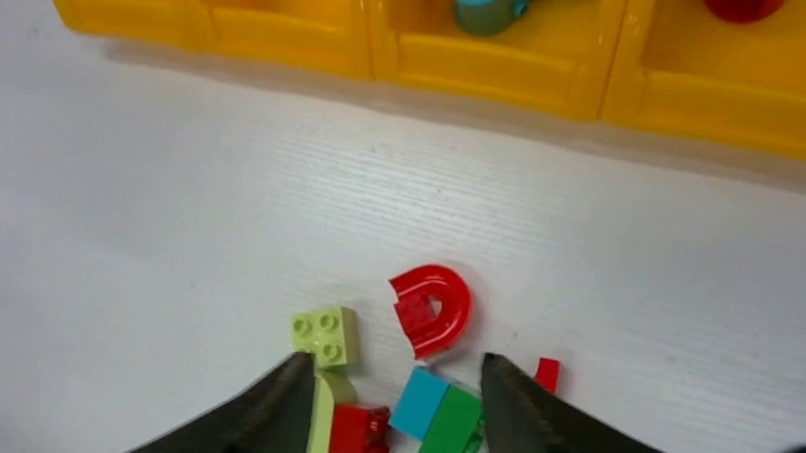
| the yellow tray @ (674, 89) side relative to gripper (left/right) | right |
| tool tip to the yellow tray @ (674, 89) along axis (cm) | 14.2 |
